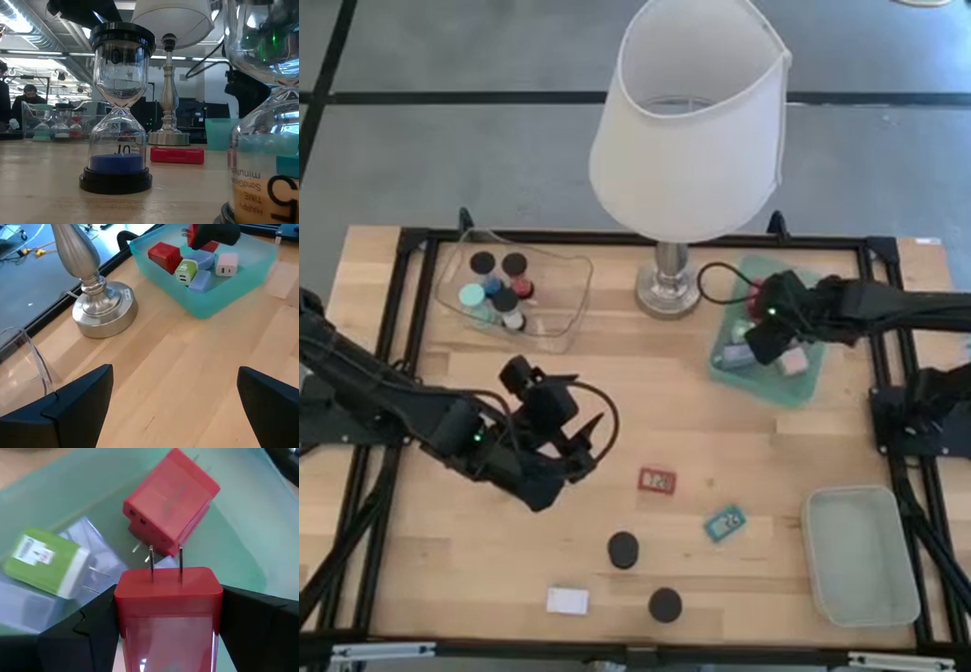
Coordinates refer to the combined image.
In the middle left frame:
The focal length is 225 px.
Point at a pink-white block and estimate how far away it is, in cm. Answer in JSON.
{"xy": [226, 264], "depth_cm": 45.2}
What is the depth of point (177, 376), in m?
0.35
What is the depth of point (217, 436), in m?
0.28
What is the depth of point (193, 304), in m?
0.39
